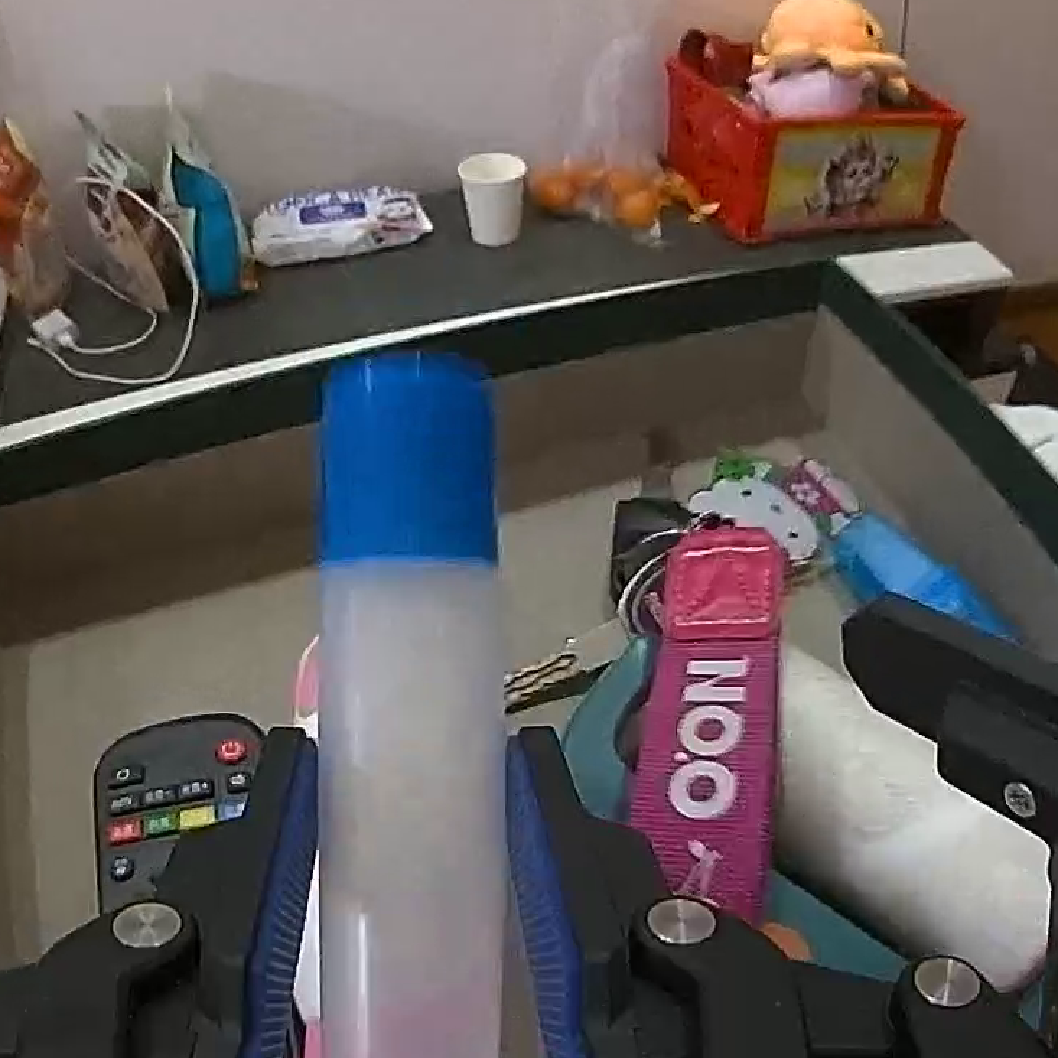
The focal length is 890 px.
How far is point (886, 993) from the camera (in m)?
0.067
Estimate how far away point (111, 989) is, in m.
0.067
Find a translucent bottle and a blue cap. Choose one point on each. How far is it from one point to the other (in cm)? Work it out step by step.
Translucent bottle: pixel (410, 625), depth ≈ 11.8 cm
Blue cap: pixel (410, 417), depth ≈ 12.4 cm
Offset across the image ≈ 2.8 cm
Depth offset = 12.4 - 11.8 = 0.6 cm
Straight-line distance = sqrt(offset across the image^2 + depth offset^2) = sqrt(2.8^2 + 0.6^2) = 2.9 cm
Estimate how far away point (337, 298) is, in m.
0.903
